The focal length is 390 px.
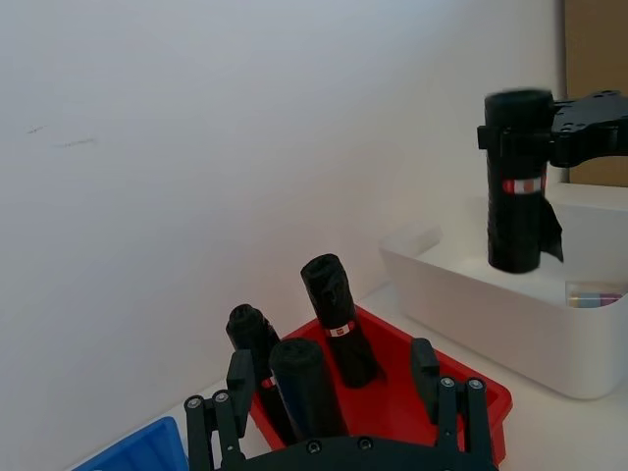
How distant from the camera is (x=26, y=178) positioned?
394 mm

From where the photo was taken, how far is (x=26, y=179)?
15.51 inches

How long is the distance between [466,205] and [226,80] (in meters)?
0.396

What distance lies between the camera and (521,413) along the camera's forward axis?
0.362 m

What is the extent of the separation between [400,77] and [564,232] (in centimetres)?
32.0

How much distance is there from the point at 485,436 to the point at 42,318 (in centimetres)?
45.8

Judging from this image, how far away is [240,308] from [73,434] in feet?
0.952

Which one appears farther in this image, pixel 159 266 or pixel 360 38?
pixel 360 38

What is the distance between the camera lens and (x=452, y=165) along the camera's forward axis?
0.679 meters

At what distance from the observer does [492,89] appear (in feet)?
2.271

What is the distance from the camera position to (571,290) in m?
0.490

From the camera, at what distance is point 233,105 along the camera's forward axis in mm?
481

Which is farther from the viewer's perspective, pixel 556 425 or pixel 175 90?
pixel 175 90

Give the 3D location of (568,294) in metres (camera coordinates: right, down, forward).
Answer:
(0.320, 0.082, 0.485)

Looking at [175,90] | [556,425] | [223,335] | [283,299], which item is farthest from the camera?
[283,299]

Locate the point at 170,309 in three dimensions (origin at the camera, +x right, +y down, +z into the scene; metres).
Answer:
(-0.184, 0.101, 0.487)

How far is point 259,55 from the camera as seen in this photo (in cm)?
48.6

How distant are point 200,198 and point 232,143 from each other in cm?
8.0

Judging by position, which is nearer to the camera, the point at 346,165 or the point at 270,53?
the point at 270,53

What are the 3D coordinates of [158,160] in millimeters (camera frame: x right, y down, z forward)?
(-184, -81, 452)

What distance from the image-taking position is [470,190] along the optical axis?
2.341ft

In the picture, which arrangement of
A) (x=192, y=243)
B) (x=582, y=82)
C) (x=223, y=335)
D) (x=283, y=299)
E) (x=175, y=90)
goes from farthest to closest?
(x=582, y=82) > (x=283, y=299) > (x=223, y=335) > (x=192, y=243) > (x=175, y=90)

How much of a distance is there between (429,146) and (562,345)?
0.394 meters
